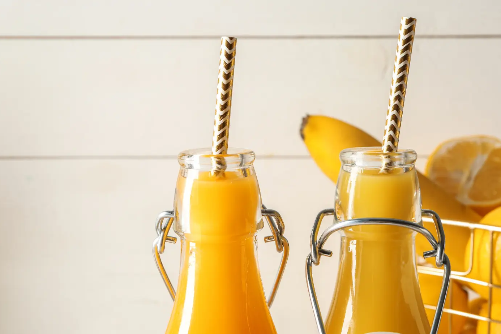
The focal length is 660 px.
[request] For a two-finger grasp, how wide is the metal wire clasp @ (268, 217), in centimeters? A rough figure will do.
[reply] 6 cm
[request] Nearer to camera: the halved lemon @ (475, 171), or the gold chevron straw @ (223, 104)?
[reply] The gold chevron straw
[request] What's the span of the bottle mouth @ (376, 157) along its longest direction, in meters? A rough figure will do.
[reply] 0.03 m
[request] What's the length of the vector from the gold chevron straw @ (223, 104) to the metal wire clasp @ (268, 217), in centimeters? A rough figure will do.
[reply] 6 cm
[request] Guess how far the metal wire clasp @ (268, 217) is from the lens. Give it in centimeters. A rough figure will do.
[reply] 29 cm
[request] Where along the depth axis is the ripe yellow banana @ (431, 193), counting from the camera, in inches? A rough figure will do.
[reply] 14 in
